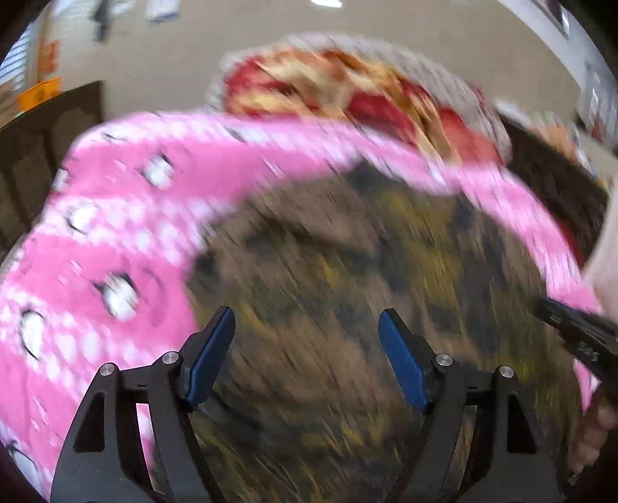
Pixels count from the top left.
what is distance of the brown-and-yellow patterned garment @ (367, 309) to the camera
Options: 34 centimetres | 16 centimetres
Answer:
16 centimetres
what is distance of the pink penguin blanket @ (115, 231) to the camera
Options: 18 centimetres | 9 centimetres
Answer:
18 centimetres
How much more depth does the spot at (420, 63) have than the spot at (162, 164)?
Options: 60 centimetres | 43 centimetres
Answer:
43 centimetres
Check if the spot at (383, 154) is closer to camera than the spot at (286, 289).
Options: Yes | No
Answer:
No
